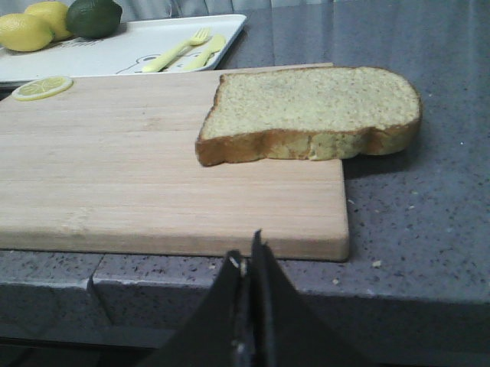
Input: If the jaws kept going straight ahead, would they pass within 5 centimeters of the wooden cutting board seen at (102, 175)? (yes/no)
Output: No.
Input: TCP to the bread, side/vertical/depth components (cm)? Roughly is fine. Count right and down and forward as positive.
Output: (5, -2, 14)
Input: Does the TCP fall short of the wooden cutting board after 5.3 centimeters along its heading? (yes/no)
Output: Yes.
